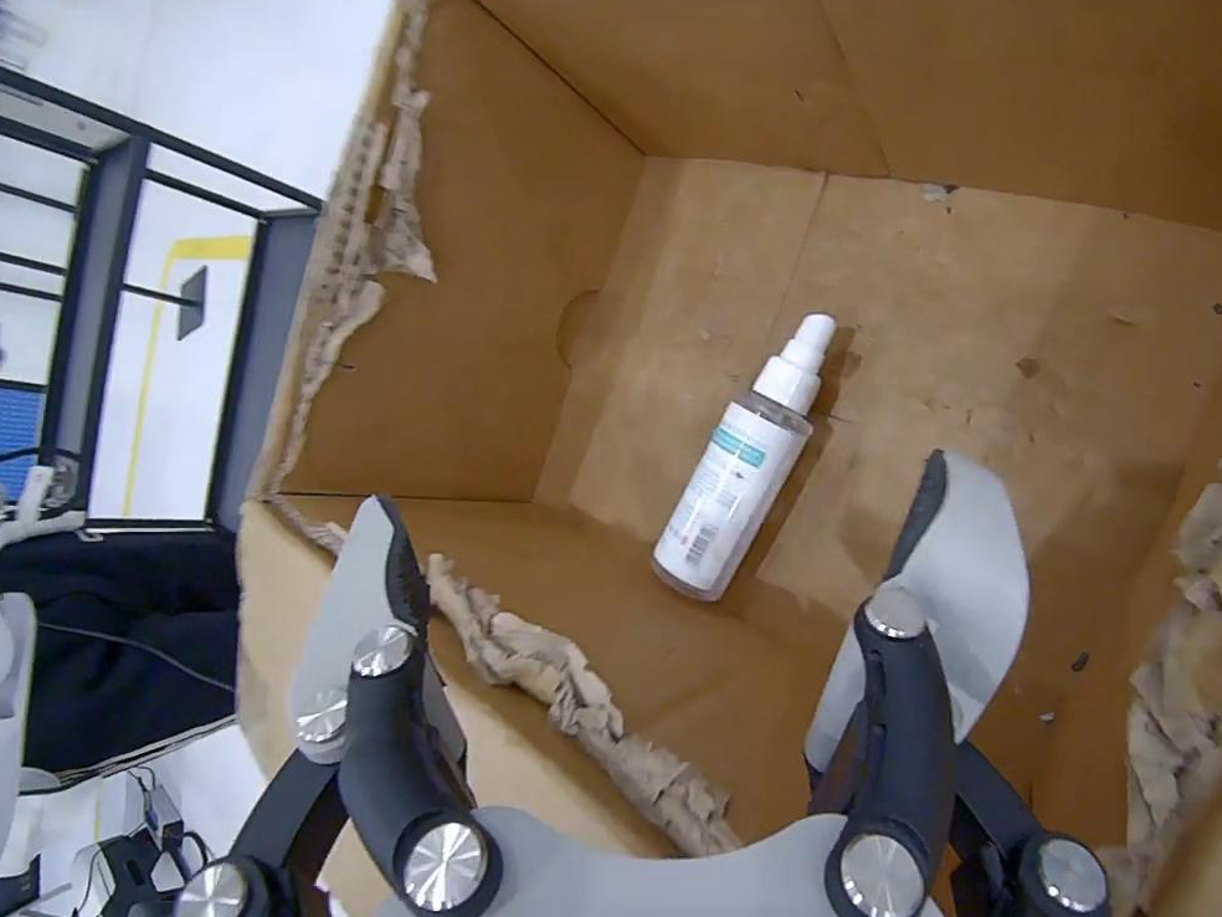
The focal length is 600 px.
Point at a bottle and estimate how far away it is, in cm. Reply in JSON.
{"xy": [760, 435], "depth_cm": 26.2}
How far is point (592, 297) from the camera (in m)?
0.34
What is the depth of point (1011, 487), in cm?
23.3
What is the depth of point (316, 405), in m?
0.24
